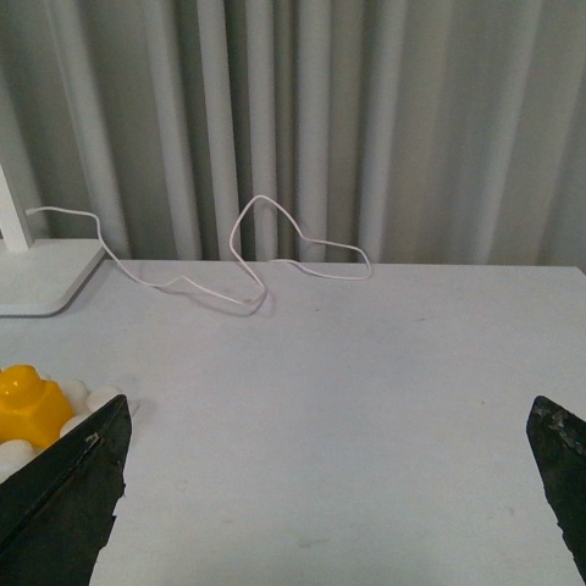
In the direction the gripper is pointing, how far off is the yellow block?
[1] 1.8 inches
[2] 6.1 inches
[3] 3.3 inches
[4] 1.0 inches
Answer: 2
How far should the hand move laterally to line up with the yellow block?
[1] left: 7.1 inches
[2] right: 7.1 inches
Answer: 1
